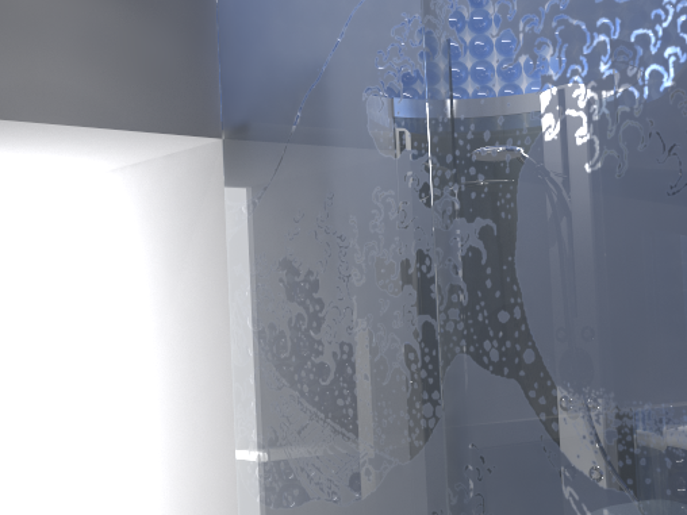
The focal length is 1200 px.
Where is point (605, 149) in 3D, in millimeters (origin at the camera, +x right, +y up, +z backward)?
(627, 260, -2979)

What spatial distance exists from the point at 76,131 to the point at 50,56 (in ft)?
0.90

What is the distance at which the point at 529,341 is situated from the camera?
124 inches

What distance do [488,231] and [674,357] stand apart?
2.08 ft

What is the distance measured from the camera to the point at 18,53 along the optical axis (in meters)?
3.71

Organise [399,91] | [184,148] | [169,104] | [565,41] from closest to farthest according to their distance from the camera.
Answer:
[565,41], [399,91], [169,104], [184,148]

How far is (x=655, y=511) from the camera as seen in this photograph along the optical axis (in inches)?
113

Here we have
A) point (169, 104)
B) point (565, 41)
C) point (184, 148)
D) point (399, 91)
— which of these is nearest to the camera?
point (565, 41)

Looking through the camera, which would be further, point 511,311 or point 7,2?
point 7,2

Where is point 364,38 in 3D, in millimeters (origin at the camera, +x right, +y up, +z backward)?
(61, 662, -3663)

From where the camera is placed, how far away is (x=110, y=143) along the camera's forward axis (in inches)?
166

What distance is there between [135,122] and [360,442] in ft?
4.29

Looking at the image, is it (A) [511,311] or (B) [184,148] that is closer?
(A) [511,311]

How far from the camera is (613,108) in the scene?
9.72ft

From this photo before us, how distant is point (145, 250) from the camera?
4.64 m

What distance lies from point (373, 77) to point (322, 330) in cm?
80

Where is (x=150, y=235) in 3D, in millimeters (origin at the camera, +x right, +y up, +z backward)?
(-747, 85, -4611)

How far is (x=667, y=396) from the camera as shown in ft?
9.33

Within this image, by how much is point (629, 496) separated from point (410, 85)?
1.31 meters

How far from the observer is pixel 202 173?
435cm

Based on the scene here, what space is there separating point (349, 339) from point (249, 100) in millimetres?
945

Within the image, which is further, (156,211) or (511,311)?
(156,211)

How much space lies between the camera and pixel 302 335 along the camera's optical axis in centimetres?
388
